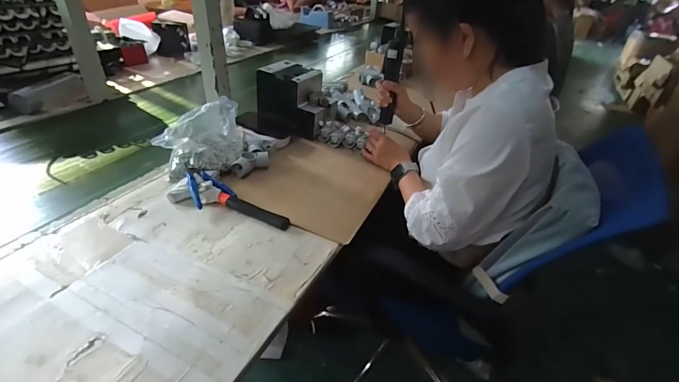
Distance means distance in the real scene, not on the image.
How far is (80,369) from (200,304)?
0.146 meters

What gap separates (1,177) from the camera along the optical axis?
80.5 centimetres

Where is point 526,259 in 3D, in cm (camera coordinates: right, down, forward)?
(34.1, 12.5, 62.4)

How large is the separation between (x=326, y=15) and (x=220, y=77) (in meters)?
1.572

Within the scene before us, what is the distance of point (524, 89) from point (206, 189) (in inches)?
23.36

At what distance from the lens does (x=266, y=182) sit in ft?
2.566

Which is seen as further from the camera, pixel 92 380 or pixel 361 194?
pixel 361 194

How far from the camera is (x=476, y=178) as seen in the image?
0.589 m

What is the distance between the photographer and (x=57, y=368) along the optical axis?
437 millimetres

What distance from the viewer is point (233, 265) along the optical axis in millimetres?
584

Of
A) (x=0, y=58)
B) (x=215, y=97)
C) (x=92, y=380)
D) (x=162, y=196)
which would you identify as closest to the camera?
(x=92, y=380)

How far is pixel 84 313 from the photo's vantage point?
1.633 ft

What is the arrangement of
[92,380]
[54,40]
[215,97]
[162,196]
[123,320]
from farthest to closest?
[54,40] → [215,97] → [162,196] → [123,320] → [92,380]

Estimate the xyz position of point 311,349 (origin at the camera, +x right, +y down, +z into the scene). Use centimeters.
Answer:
(-9.9, 56.6, 126.5)

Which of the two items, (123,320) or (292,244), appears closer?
(123,320)

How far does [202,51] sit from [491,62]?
592mm

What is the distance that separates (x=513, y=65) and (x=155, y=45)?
1310 millimetres

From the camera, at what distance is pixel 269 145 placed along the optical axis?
0.866 meters

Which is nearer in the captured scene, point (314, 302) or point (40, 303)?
point (40, 303)

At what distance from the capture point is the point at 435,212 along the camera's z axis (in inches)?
25.74

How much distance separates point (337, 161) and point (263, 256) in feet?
1.130

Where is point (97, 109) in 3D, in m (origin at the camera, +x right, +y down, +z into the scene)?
(-0.692, -0.233, 1.061)

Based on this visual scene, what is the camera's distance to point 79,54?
1.007 m
